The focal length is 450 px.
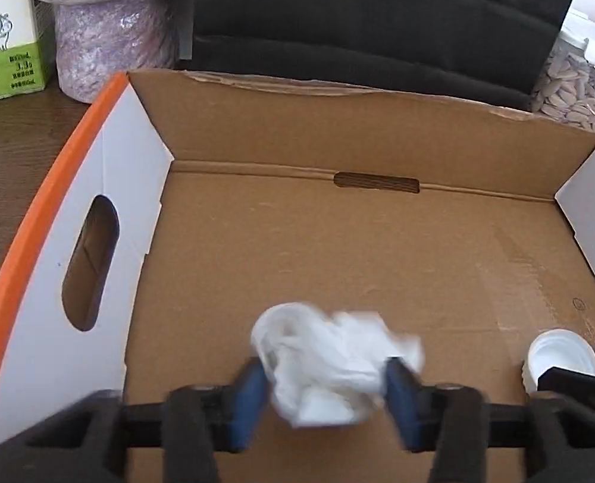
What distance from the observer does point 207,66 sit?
29.9cm

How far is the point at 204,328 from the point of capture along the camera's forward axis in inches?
8.04

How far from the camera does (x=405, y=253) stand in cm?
25.3

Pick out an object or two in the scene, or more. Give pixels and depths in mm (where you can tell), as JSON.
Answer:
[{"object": "cardboard box", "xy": [450, 270], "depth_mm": 248}, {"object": "blurred crumpled tissue", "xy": [331, 366]}]

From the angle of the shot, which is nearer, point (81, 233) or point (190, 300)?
point (81, 233)

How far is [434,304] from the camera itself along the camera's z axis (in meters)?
0.230

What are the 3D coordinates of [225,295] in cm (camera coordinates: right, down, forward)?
(-3.6, 2.7, 21.9)

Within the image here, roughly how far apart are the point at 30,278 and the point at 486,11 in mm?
302

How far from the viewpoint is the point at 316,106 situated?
25.1 cm

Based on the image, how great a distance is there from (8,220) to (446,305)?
26.8cm

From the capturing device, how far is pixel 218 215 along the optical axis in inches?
10.03

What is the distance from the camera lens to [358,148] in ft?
0.897

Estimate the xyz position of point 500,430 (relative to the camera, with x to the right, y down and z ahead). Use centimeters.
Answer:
(4.8, 4.5, 9.1)

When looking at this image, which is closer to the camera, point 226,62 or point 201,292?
point 201,292

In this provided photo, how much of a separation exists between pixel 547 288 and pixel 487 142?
0.102 metres

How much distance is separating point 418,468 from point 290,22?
27.6cm

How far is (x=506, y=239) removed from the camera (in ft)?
0.889

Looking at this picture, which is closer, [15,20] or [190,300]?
[190,300]
